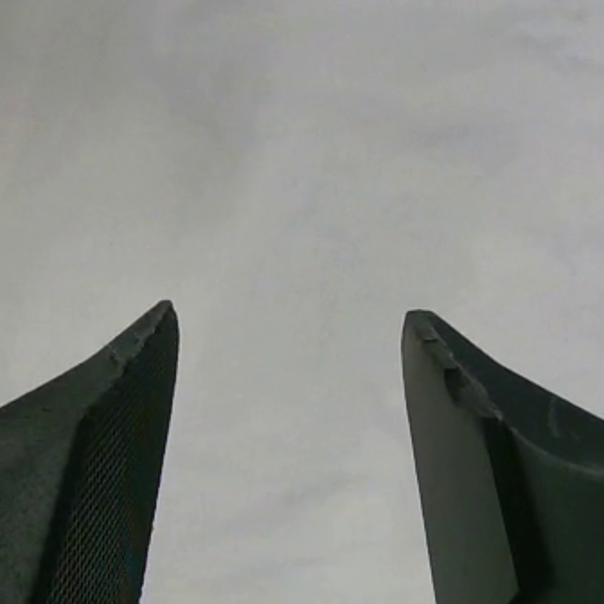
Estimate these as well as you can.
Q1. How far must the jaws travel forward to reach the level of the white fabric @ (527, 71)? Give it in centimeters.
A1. 15.1 cm

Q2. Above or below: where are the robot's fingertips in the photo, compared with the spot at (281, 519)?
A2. above

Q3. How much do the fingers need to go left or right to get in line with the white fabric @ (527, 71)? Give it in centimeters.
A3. 9.2 cm to the right

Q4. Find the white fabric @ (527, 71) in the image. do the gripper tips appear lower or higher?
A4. lower

